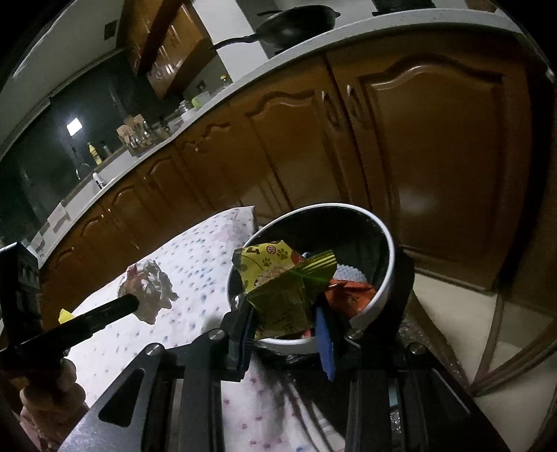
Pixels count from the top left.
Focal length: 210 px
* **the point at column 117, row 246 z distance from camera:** 1.184 m.
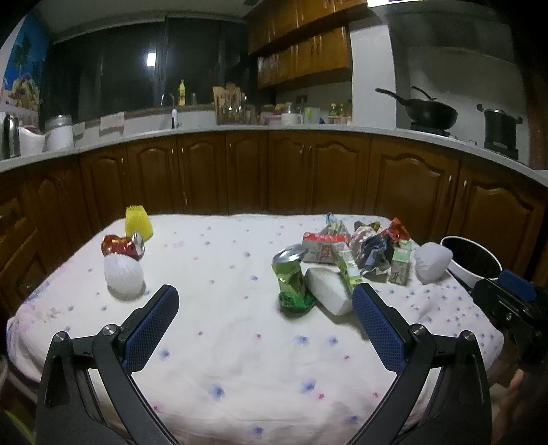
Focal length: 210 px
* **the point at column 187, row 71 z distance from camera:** 1.547 m.
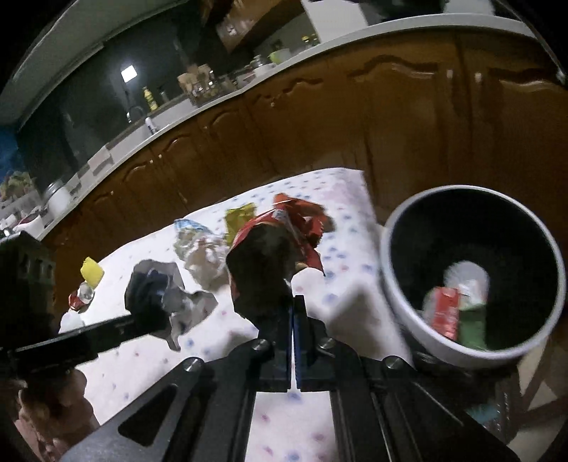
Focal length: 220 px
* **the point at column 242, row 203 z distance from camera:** 0.402 m.
